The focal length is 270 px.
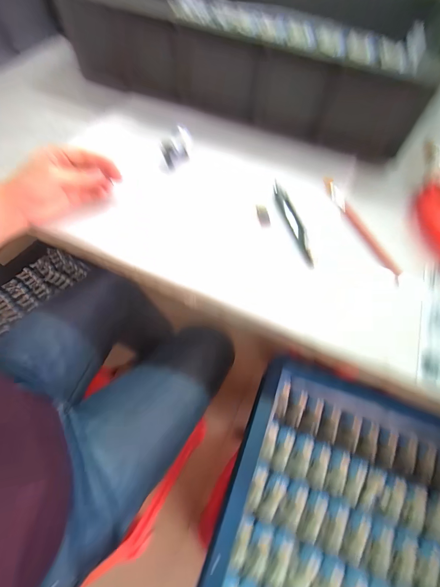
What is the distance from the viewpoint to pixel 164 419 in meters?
0.41

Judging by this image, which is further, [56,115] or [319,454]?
[56,115]

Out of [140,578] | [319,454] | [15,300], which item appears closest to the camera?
[319,454]

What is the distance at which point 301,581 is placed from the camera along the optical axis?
33.7cm

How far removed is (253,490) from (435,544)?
0.26m

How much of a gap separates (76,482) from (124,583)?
65.8cm

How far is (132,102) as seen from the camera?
484mm

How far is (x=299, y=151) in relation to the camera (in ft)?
1.40

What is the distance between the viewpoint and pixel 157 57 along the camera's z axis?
1.330 ft

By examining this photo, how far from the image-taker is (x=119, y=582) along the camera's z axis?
72.9 centimetres

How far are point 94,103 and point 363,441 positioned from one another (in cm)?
74.2

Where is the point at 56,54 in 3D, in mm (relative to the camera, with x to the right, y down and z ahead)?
(-333, -486, 545)

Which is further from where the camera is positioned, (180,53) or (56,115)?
(56,115)

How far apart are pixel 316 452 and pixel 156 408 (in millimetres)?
255

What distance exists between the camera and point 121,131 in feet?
1.49

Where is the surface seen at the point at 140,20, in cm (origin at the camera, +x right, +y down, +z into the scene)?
(-11.1, -38.0, 37.3)

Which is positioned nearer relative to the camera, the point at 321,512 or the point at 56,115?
the point at 321,512

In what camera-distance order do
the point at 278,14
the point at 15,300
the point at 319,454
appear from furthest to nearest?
the point at 15,300 → the point at 278,14 → the point at 319,454

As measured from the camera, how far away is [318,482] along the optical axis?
0.39 metres

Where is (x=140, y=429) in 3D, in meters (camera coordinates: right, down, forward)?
(-0.118, 0.201, 0.396)

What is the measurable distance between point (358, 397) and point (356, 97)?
17.36 inches

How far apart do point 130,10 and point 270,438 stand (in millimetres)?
659

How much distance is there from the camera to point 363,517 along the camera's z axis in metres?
0.38
